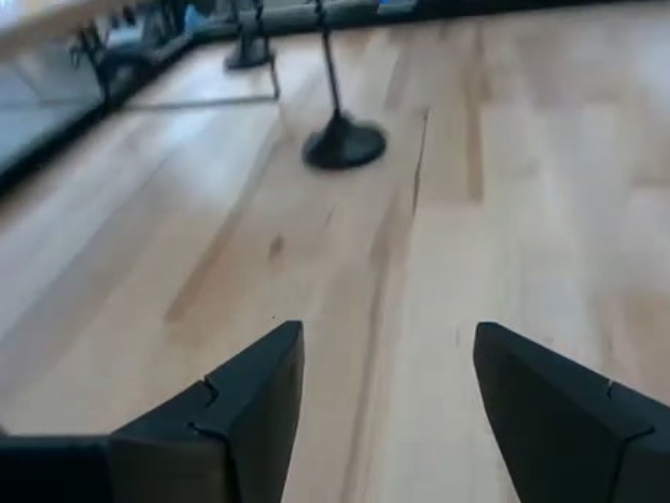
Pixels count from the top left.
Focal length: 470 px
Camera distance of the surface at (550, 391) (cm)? 7.3 centimeters
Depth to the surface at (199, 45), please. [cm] 76.3 centimeters
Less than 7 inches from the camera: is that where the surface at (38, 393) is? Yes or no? no
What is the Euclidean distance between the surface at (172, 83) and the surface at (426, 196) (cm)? 45.5 centimeters
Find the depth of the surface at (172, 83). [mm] 633 millimeters
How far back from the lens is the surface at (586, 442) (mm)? 63 millimeters
